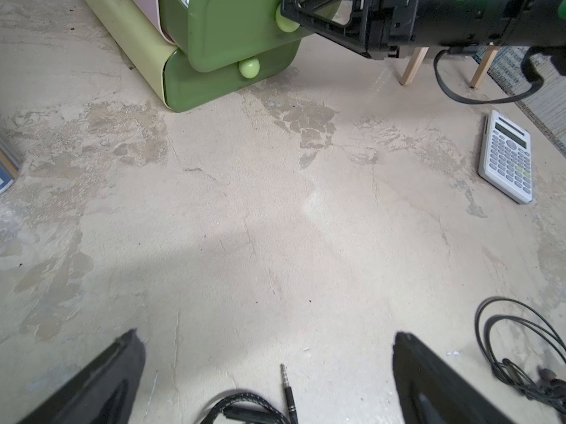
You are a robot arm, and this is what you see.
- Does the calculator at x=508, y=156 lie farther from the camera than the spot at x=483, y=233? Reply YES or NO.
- YES
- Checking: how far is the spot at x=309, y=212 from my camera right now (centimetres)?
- About 28.2 centimetres.
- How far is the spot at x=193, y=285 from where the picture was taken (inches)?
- I'd estimate 8.5 inches.
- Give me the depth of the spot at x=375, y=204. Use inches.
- It's about 12.4 inches away.
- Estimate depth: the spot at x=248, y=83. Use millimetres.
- Roughly 331 millimetres from the viewpoint.
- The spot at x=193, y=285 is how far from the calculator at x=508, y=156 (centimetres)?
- My estimate is 49.2 centimetres.
